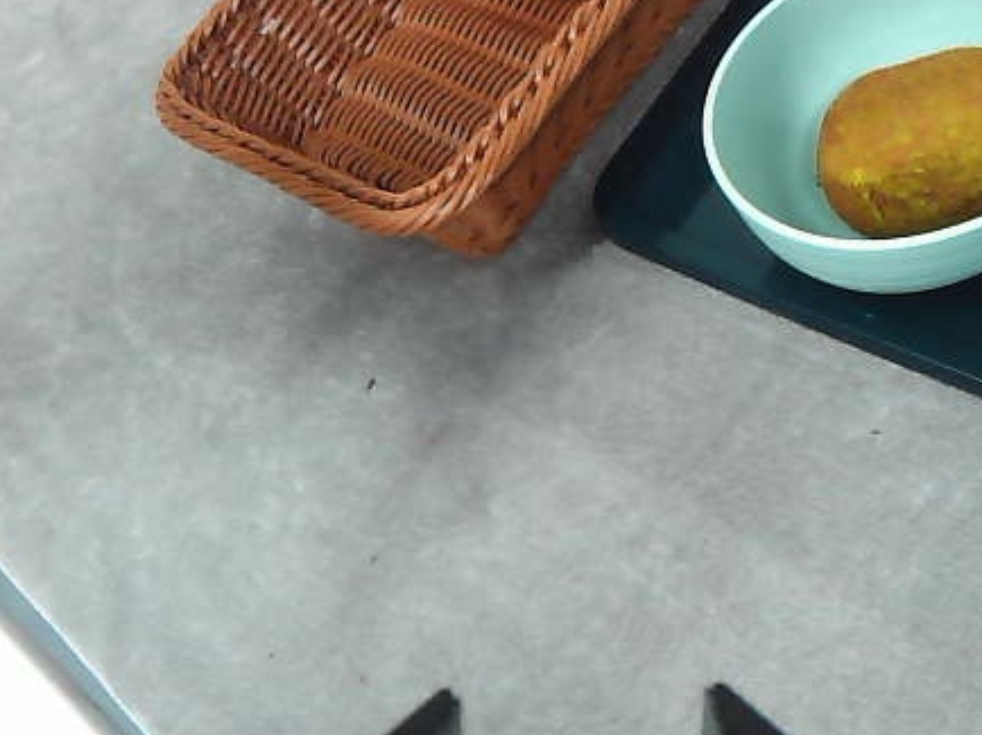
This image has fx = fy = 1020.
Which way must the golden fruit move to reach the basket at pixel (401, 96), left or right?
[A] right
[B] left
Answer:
B
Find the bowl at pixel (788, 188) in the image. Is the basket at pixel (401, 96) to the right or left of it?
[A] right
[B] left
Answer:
B
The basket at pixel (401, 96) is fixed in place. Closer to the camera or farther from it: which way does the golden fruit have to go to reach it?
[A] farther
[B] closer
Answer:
A
